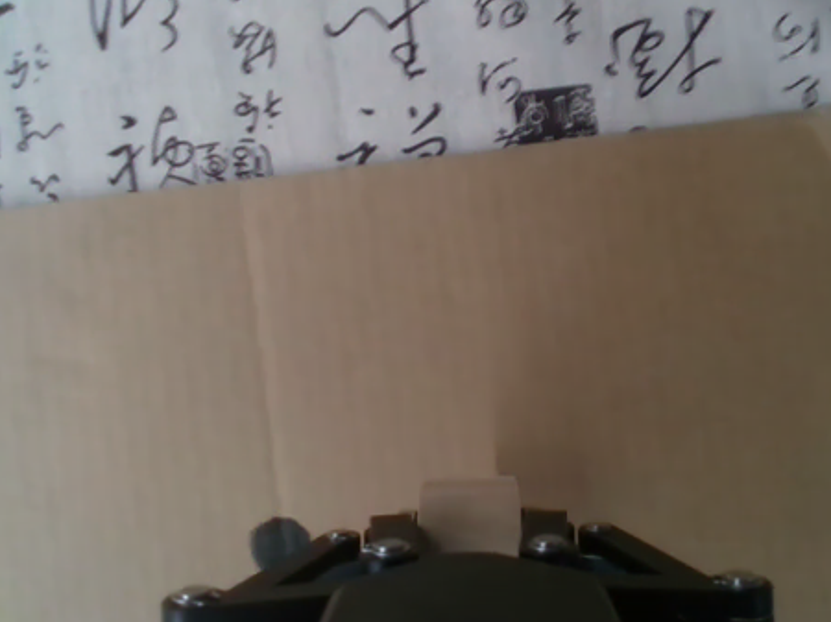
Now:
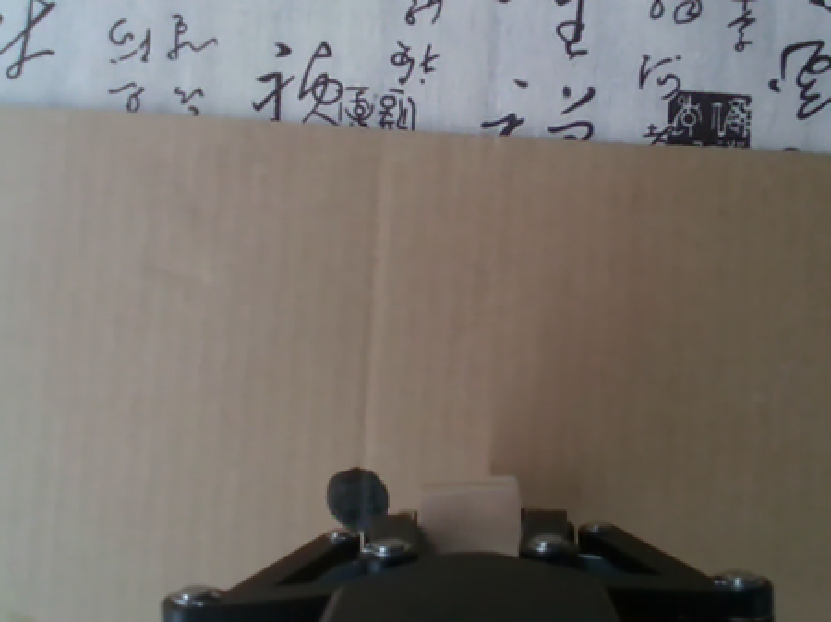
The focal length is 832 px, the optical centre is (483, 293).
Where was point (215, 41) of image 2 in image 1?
[61, 126]
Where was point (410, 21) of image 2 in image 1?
[247, 70]
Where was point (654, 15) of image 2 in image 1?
[482, 23]
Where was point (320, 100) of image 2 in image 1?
[173, 163]
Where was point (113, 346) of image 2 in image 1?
[9, 442]
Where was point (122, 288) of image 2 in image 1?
[9, 384]
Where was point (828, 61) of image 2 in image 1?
[658, 37]
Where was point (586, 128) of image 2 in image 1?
[439, 143]
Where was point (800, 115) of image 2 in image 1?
[641, 93]
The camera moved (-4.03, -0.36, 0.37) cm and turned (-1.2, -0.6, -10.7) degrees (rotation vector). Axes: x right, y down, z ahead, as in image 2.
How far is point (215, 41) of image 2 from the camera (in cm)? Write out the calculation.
Same point in image 1: (61, 126)
Lens distortion: small
Corrected for the turn = (61, 126) rotated by (1.2, 0.6, 10.7) degrees = (109, 34)
Shift in x = 109 - 215 = -106 px
Pixels from centre = 109 - 483 = -374 px
Depth = (focal length * move right - pixels from centre * move ahead) / shift = (832 * (-4.03) - (-374) * 0.37) / (-106) = (-3352.96 - (-138.38)) / (-106) = -3214.58 / (-106) = 30.3 cm
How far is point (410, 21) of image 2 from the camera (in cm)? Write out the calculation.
Same point in image 1: (247, 70)
Lens distortion: small
Corrected for the turn = (247, 70) rotated by (1.2, 0.6, 10.7) degrees = (302, 13)
Shift in x = 302 - 410 = -108 px
Pixels from centre = 302 - 483 = -181 px
Depth = (focal length * move right - pixels from centre * move ahead) / shift = (832 * (-4.03) - (-181) * 0.37) / (-108) = (-3352.96 - (-66.97)) / (-108) = -3285.99 / (-108) = 30.4 cm
